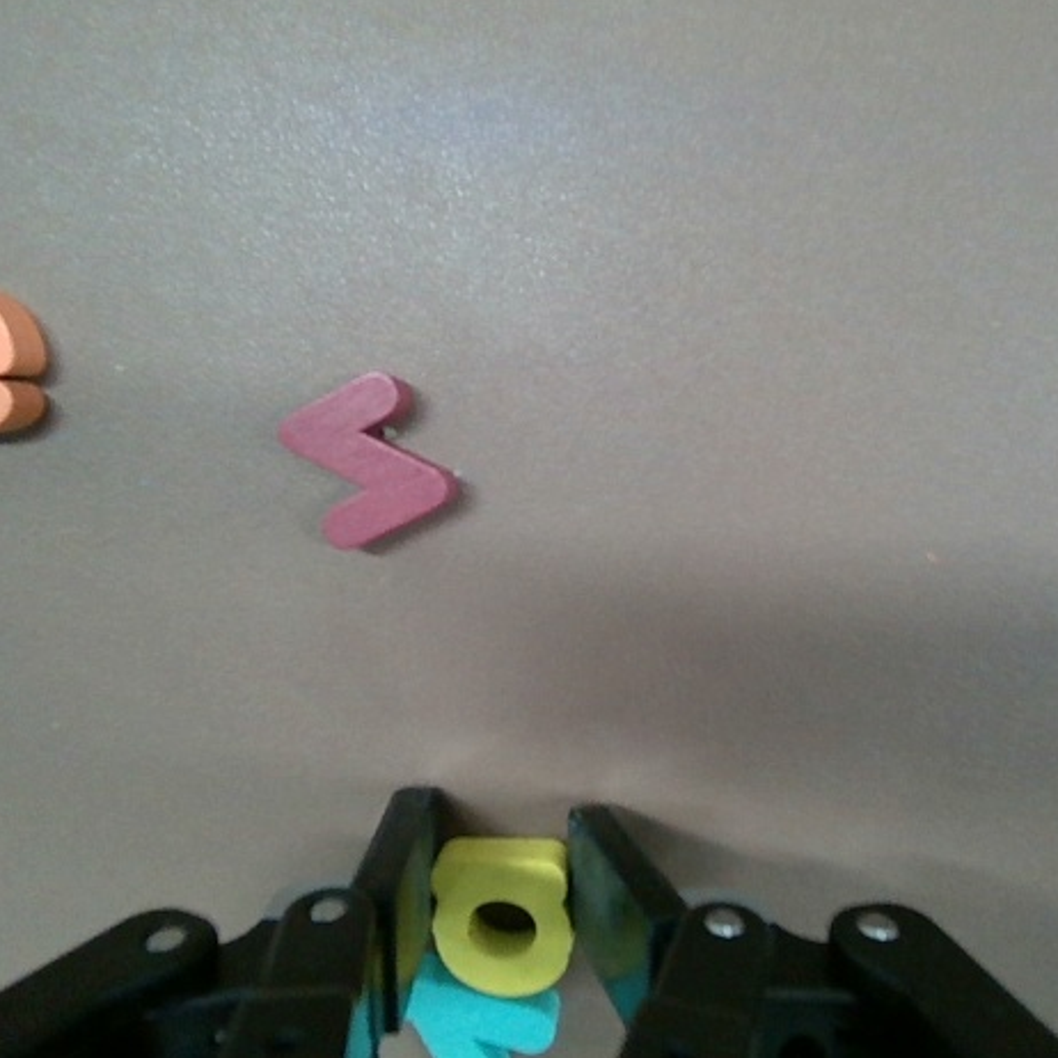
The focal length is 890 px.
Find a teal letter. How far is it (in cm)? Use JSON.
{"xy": [482, 1022], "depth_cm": 15.3}
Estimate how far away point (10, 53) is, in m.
0.15
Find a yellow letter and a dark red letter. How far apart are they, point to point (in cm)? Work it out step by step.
Yellow letter: pixel (500, 917), depth ≈ 15.6 cm
Dark red letter: pixel (367, 459), depth ≈ 14.4 cm
Gap in the image plane ≈ 8.3 cm
Depth gap = 15.6 - 14.4 = 1.2 cm
Straight-line distance = √(gap in the image plane² + depth gap²) = √(8.3² + 1.2²) = 8.4 cm
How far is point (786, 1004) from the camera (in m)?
0.10
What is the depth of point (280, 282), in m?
0.15
